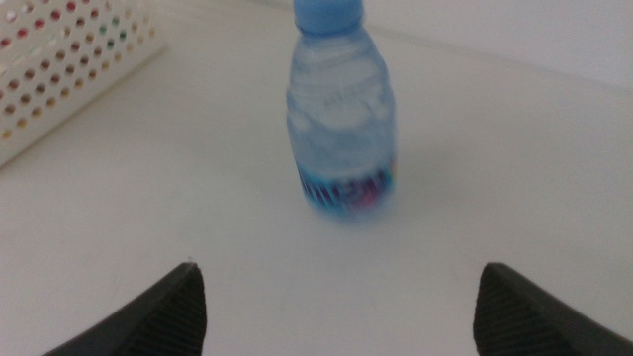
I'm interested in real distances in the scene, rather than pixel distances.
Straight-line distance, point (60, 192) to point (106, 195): 4.2 cm.
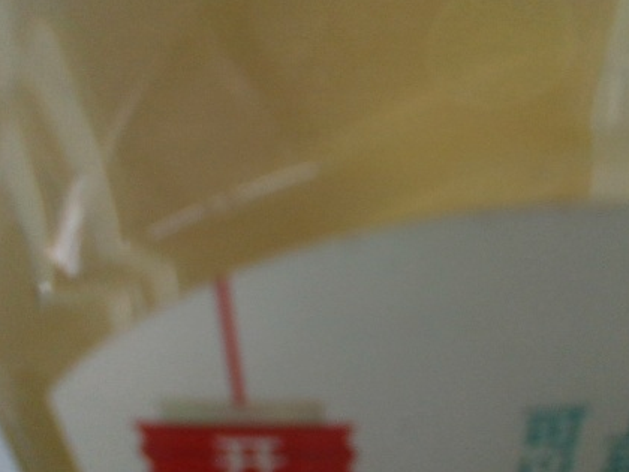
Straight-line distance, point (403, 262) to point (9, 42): 16.6 cm.
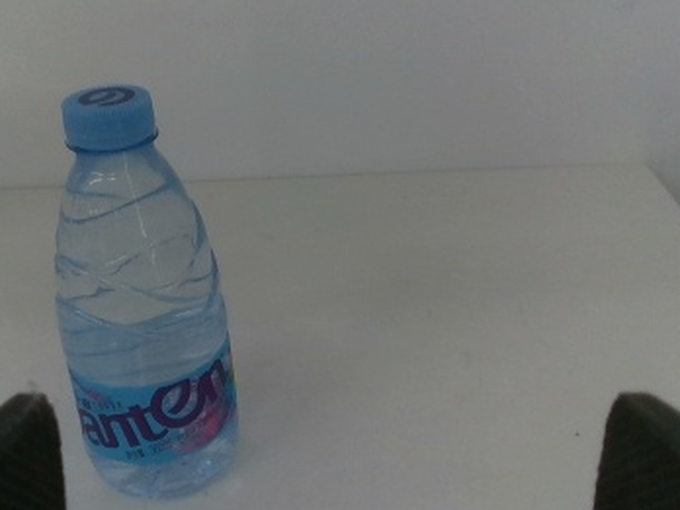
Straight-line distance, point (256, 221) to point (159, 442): 26.6 cm.
